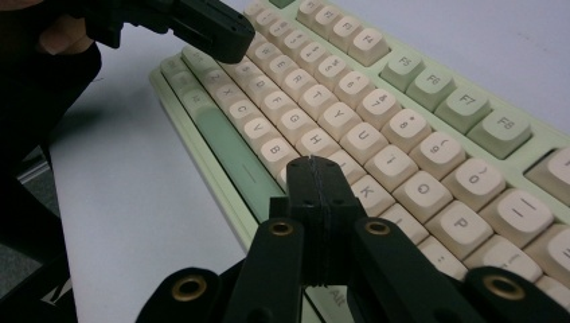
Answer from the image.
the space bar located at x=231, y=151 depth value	160 millimetres.
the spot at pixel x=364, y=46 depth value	171 millimetres.
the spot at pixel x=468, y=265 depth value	109 millimetres.
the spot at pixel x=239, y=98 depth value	178 millimetres.
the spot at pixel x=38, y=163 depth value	1118 millimetres.
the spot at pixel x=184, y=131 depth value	183 millimetres.
